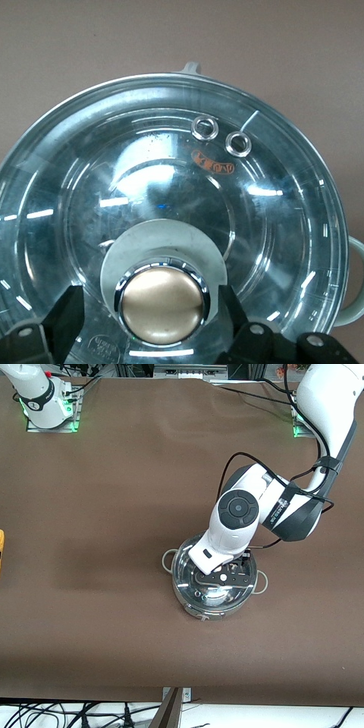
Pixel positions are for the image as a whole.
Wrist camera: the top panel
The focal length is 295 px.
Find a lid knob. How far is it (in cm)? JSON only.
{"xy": [160, 299], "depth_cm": 13.4}
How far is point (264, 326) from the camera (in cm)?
11.0
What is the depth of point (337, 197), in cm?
18.7
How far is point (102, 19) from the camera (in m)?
0.309
